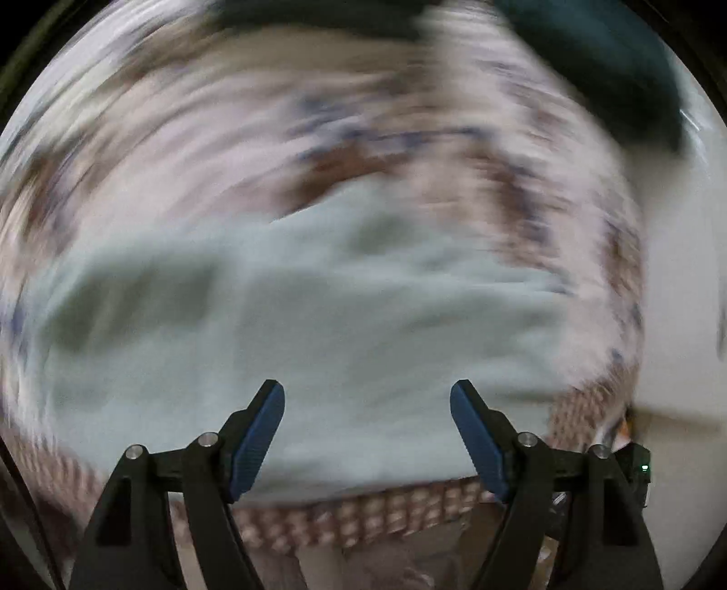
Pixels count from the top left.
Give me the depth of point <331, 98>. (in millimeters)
211 mm.
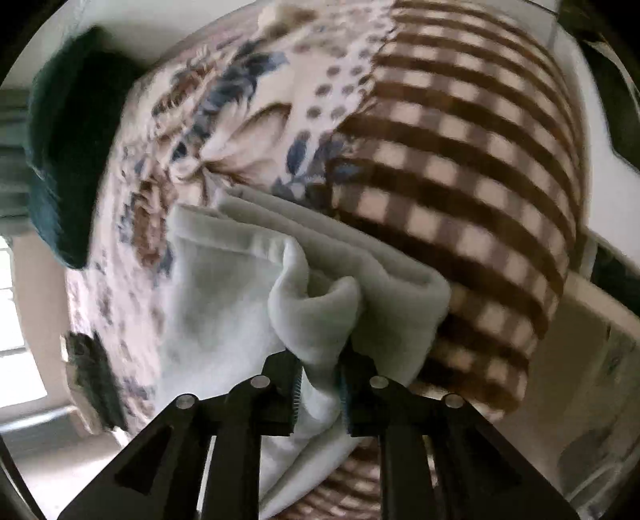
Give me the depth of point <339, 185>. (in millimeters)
122 mm.
